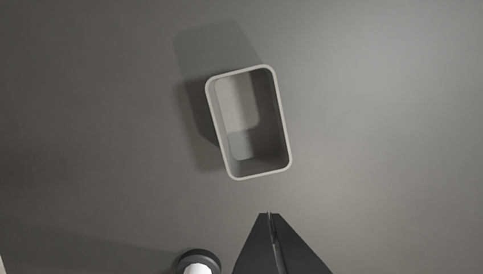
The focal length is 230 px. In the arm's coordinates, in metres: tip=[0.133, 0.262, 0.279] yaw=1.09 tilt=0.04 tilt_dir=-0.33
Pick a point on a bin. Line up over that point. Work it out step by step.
Bin: at (249, 121)
Where the gripper would land: (251, 115)
Error right in the image ≈ -0.003 m
Error up in the image ≈ -0.011 m
Image right, in the arm's axes = (cos(yaw), sin(yaw)) = (cos(1.09), sin(1.09)) = (0.462, 0.887)
Image up, in the arm's axes = (-sin(yaw), cos(yaw)) = (-0.887, 0.462)
Move = error right * image right + error up * image up = -0.003 * (0.462, 0.887) + (-0.011) * (-0.887, 0.462) = (0.008, -0.008) m
Goal = tip + move = (0.133, 0.262) + (0.008, -0.008) = (0.141, 0.254) m
Distance to move = sqrt(0.008^2 + (-0.008)^2) = 0.011 m
Lined up already (within 0.02 m)? 0.011 < 0.02, so yes
